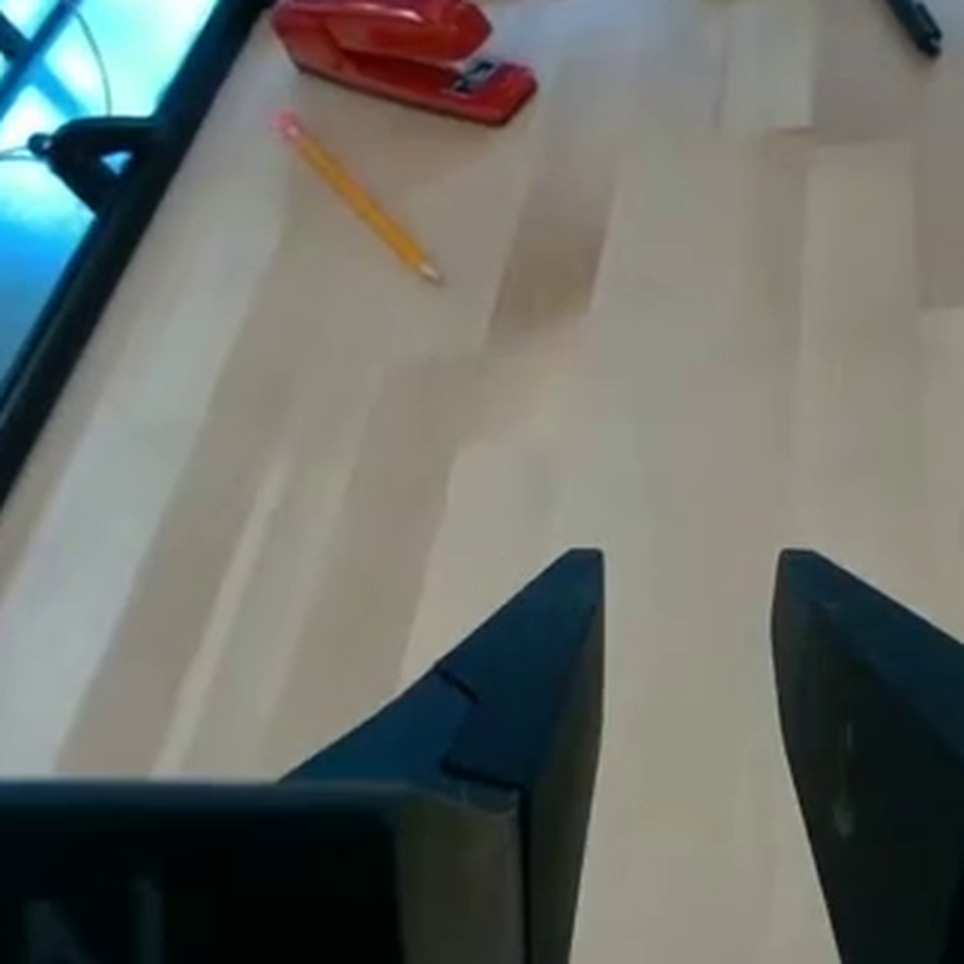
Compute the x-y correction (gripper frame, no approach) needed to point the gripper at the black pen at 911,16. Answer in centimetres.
right by 13.6 cm; up by 8.6 cm
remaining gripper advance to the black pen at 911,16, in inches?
16.1 in
